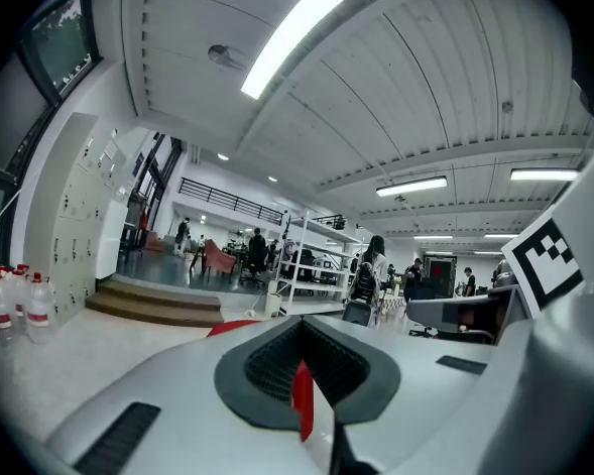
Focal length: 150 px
Prompt: How far is the surface at (400, 152) from where the picture was taken? Measure in cm.
Response: 183

Prompt: how far away is the surface at (386, 174) from the camera in this shot
Measure in cm.
Response: 209

Prompt: In this picture, how far from the camera is the surface at (220, 297)? Measure in cm.
Response: 226

